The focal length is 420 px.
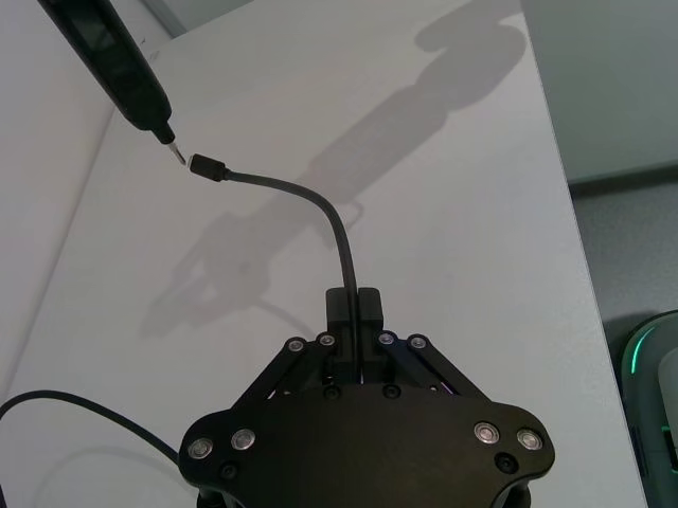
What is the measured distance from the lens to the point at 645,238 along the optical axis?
100.1cm

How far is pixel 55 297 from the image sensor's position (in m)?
0.450

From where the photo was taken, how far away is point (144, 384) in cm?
33.4

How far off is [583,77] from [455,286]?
75.7 centimetres

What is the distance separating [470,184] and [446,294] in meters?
0.091

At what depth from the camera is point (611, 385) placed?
0.719 feet

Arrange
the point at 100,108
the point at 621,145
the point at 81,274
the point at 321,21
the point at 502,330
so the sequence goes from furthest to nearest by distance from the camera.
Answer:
1. the point at 621,145
2. the point at 100,108
3. the point at 321,21
4. the point at 81,274
5. the point at 502,330

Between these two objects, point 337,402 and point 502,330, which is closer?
point 337,402

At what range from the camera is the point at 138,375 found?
13.48 inches

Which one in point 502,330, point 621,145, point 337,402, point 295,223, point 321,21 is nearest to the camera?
point 337,402

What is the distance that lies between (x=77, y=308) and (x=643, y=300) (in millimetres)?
1091

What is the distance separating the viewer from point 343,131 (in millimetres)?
396

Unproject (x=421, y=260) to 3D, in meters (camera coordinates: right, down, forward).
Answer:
(0.059, 0.004, 0.294)

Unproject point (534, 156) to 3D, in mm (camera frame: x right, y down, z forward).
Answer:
(144, -73, 304)

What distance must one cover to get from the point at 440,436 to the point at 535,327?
168 mm

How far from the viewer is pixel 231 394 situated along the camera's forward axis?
29.8 centimetres

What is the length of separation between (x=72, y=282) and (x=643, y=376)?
3.365ft

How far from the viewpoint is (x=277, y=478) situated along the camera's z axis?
9.6 centimetres

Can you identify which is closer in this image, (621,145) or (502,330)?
(502,330)

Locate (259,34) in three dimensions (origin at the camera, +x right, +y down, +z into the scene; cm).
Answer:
(-10.8, -30.4, 56.8)

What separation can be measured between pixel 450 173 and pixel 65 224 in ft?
1.619

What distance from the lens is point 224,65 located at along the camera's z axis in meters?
0.562

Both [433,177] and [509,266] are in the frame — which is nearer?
[509,266]
